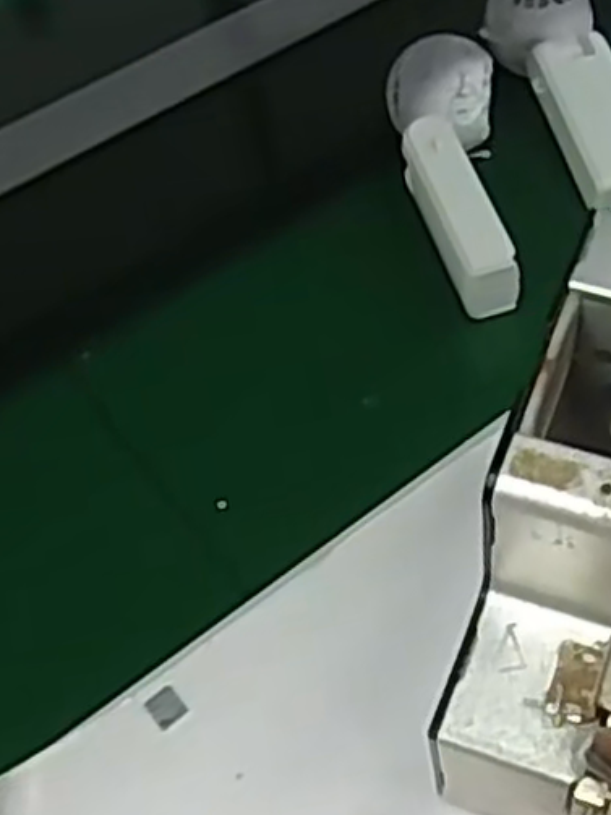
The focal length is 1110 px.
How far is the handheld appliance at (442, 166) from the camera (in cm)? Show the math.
Edges: (432, 34), (469, 318)
Actual span ≈ 15.0 cm
Span in pixels = √((469 - 432)² + (318 - 34)²) = 286 px
Depth = focal length · actual span / span in pixels = 1110 · 15.0 / 286 = 58.2 cm
